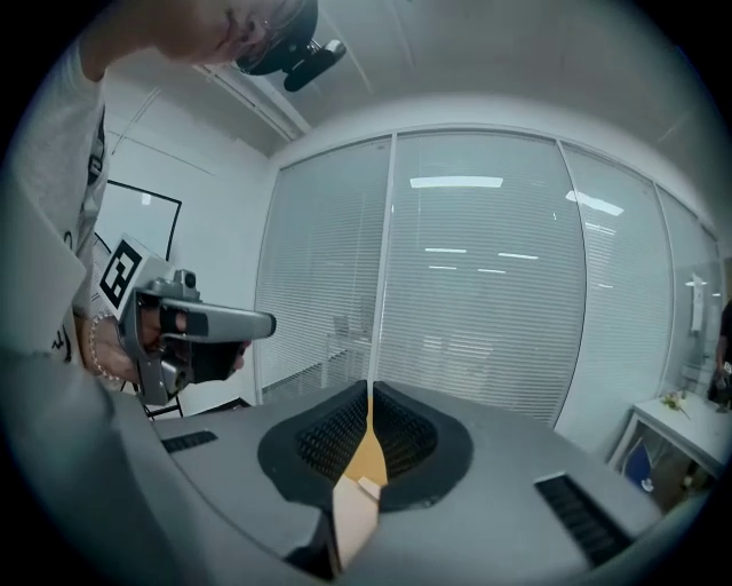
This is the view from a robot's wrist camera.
which of pixel (390, 141) and pixel (480, 234) does the camera see from farther away
Answer:
Pixel (390, 141).
camera to pixel (510, 401) distance pls
No need to be exact.
Answer:
Approx. 67 cm.
How much distance separates the camera from pixel (221, 260)? No need to be exact.
Answer:
Approx. 122 cm.
how far is pixel (387, 180) from pixel (328, 301) in real life
No need to be exact.
Answer:
Approx. 87 cm.
please estimate depth for pixel (319, 195)
No need to be exact.
Answer:
Approx. 118 cm.
Say the depth of pixel (328, 301). No need to be exact.
Answer:
Approx. 109 cm.
